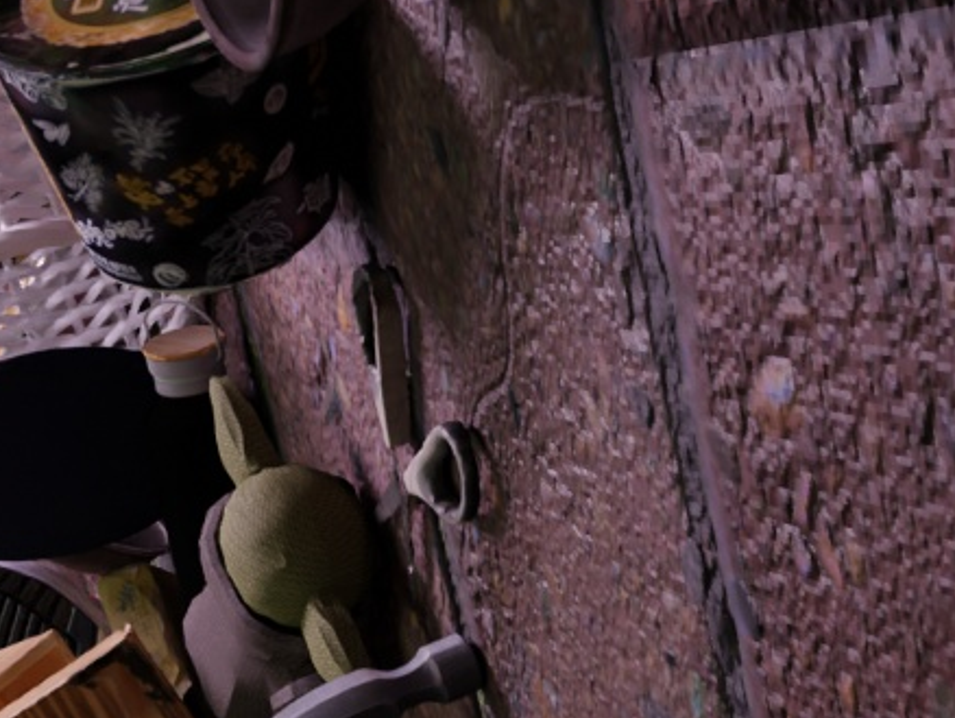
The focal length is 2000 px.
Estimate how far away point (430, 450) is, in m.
0.79
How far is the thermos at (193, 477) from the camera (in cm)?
107.5
